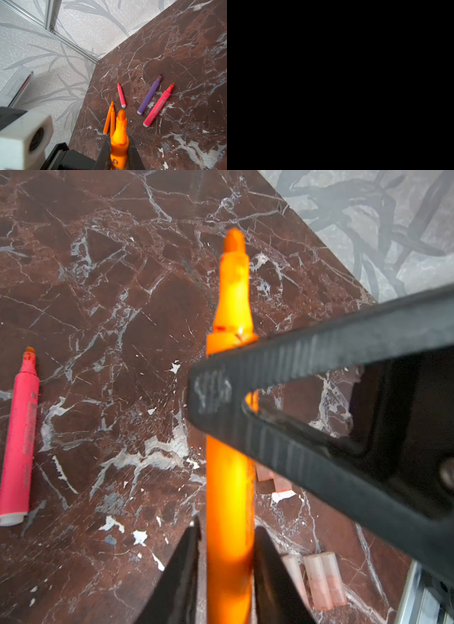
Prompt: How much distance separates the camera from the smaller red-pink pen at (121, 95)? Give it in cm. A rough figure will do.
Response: It's roughly 36cm from the lens.

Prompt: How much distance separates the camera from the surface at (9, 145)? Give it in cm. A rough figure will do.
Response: It's roughly 6cm from the lens.

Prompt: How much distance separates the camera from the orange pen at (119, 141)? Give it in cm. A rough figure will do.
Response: It's roughly 7cm from the lens.

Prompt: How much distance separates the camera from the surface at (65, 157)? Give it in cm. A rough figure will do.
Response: It's roughly 12cm from the lens.

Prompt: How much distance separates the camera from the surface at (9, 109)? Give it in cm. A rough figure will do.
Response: It's roughly 8cm from the lens.

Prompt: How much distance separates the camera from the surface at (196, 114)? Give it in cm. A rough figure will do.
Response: It's roughly 18cm from the lens.

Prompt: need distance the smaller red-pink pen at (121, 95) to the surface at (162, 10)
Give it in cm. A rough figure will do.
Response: roughly 40cm

